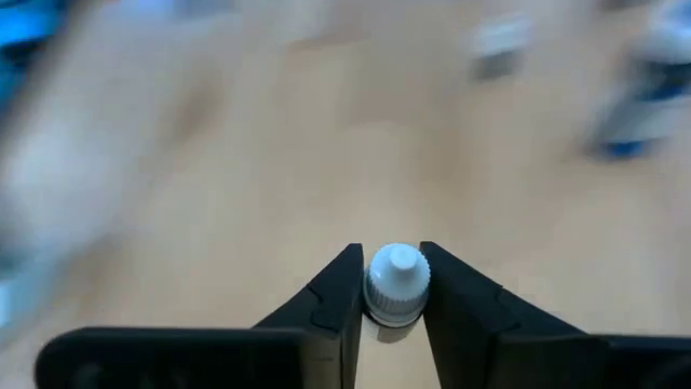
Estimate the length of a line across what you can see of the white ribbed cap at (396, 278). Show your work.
Real size: about 2.2 cm
Edges: (396, 243), (396, 327)
Size in the image = 327 - 243 = 84 px
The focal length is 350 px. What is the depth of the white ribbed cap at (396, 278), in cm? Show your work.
Distance from the camera = focal length * real size / size in the image = 350 * 2.2 / 84 = 9.2 cm
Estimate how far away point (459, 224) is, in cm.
24.0
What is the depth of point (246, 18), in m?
0.41
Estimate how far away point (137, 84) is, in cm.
40.1
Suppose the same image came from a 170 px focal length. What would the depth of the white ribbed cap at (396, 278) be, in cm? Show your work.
Distance from the camera = focal length * real size / size in the image = 170 * 2.2 / 84 = 4.5 cm
